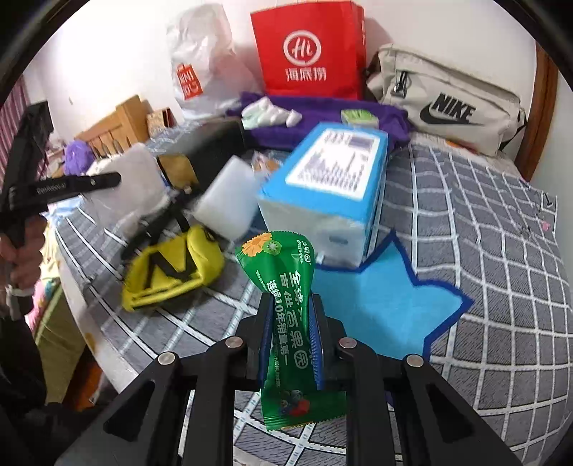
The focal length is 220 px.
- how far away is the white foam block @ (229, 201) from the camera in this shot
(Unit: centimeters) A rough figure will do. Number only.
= 20
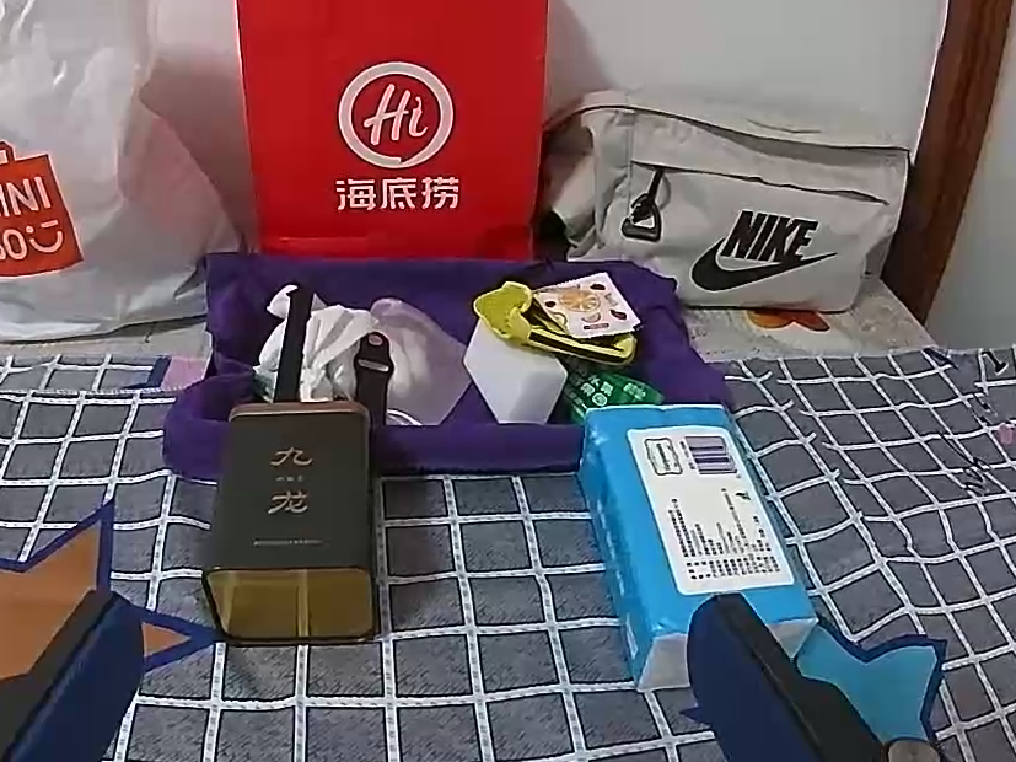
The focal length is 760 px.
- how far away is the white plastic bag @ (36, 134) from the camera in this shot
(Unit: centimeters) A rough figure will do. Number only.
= 44
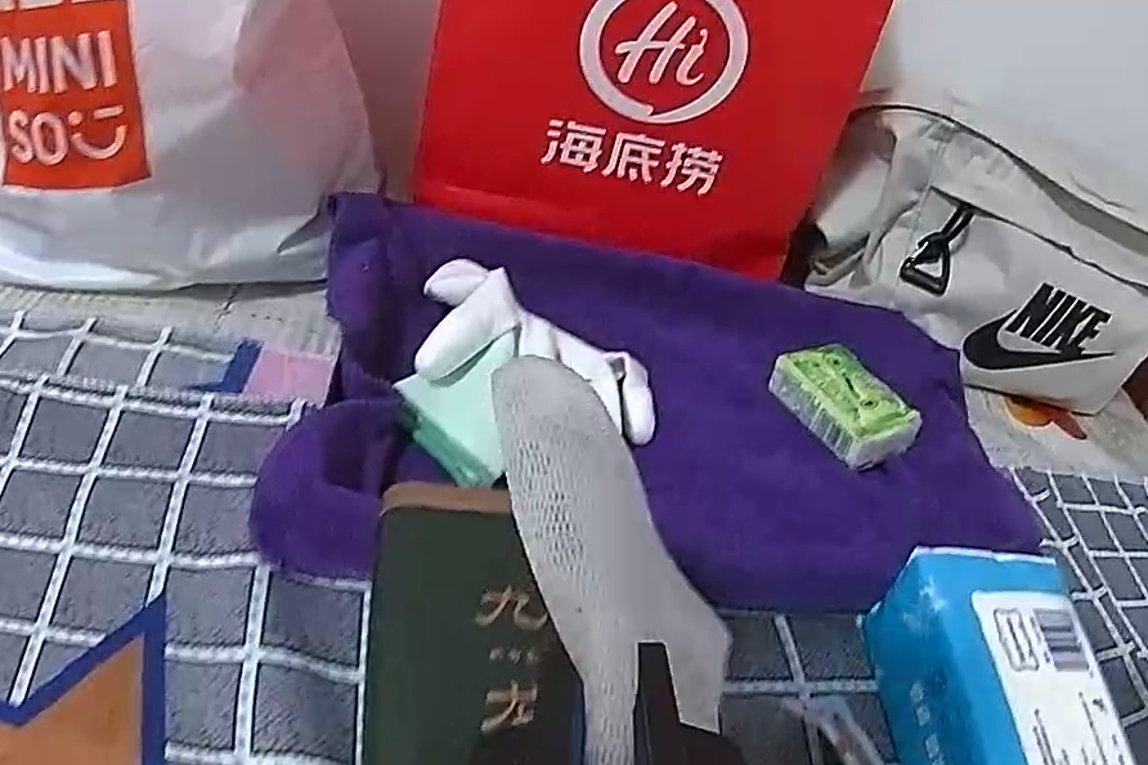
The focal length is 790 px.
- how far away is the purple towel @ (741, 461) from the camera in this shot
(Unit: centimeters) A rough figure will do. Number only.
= 39
